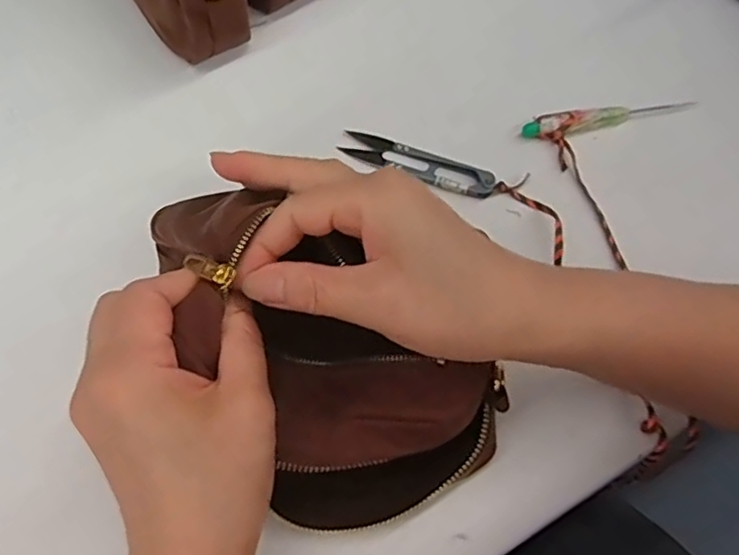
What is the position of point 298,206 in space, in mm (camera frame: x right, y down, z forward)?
(-31, -30, 255)

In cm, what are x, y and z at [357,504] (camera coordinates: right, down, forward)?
(-0.9, 10.9, 31.1)

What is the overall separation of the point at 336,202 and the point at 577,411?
0.620 feet

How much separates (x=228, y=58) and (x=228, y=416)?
31.7 centimetres

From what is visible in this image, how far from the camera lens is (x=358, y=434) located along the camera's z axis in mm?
277

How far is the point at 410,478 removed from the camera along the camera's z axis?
0.31 metres

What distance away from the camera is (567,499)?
337mm

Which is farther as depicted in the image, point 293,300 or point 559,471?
point 559,471

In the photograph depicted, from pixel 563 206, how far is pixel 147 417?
29.7 centimetres

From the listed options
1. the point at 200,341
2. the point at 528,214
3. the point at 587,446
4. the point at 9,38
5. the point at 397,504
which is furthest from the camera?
the point at 9,38

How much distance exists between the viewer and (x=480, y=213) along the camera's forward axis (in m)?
0.41

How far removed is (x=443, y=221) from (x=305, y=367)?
0.327ft

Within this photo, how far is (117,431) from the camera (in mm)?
219

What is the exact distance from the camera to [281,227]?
10.29 inches

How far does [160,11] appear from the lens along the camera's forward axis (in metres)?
0.41

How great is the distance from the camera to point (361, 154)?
41.8cm

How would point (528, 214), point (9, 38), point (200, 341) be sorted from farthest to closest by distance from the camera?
point (9, 38)
point (528, 214)
point (200, 341)

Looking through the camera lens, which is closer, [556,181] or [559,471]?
[559,471]

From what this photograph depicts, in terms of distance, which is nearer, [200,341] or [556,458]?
[200,341]

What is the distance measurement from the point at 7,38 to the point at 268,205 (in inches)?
13.97

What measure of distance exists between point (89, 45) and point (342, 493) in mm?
397

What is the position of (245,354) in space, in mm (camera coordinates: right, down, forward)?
(-53, 31, 254)

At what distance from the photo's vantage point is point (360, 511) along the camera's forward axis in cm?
31.1
